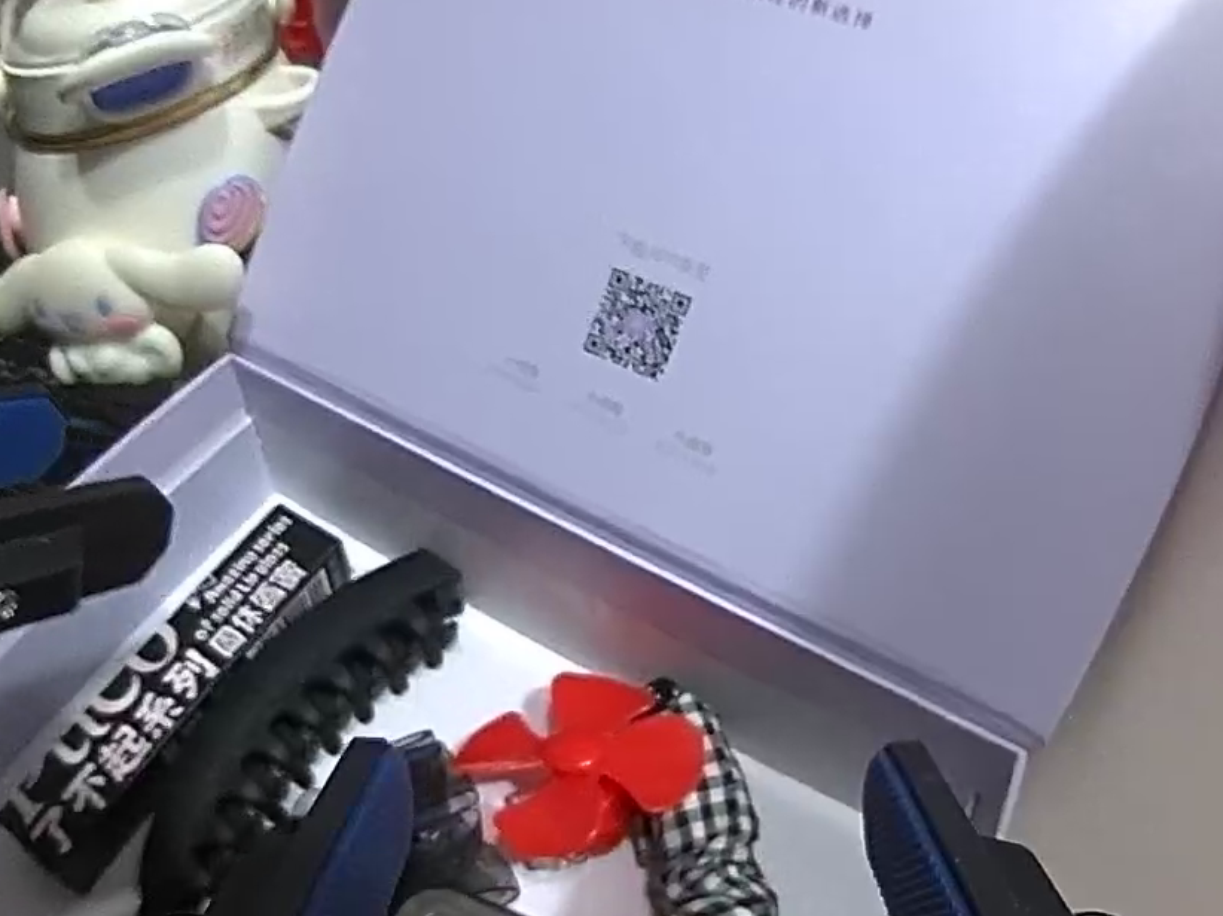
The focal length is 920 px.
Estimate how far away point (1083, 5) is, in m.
0.146
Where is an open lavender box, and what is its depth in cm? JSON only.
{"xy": [848, 489], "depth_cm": 17.5}
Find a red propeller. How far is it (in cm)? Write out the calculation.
Pixel: (580, 760)
Edges: (493, 824), (666, 708)
Size in the image = sqrt((666 - 493)^2 + (824 - 708)^2) = 208 px
True size ≈ 4.5 cm
Distance from the camera = focal length * true size / size in the image = 920 * 4.5 / 208 = 19.9 cm
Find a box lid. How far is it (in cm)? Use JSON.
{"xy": [804, 121], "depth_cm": 16.9}
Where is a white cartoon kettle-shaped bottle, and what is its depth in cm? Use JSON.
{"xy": [137, 136], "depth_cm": 19.3}
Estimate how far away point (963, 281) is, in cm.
16.2
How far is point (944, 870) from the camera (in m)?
0.087
